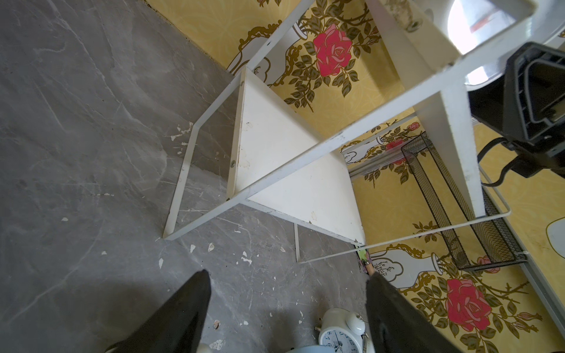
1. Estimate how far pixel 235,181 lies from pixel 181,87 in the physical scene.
Approx. 0.308 meters.
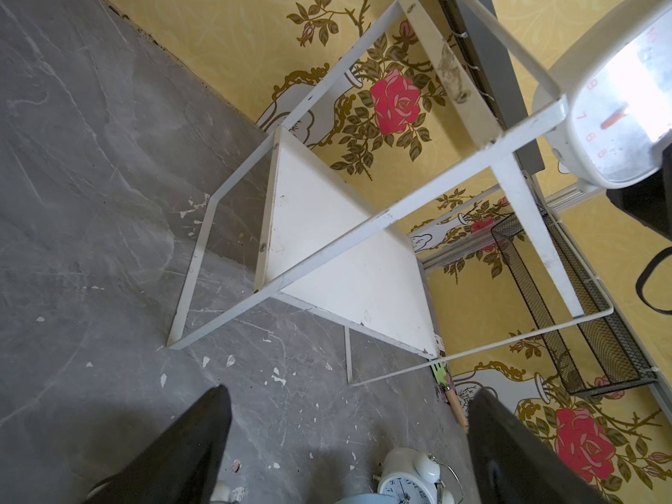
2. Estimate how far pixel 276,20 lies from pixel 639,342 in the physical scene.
Approx. 0.933 meters.
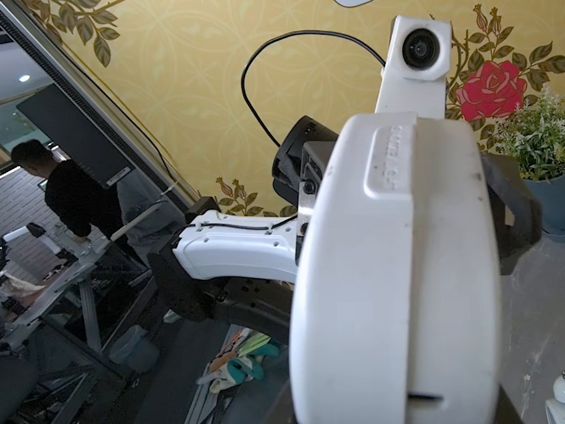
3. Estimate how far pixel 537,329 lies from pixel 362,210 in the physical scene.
Approx. 0.553 meters.
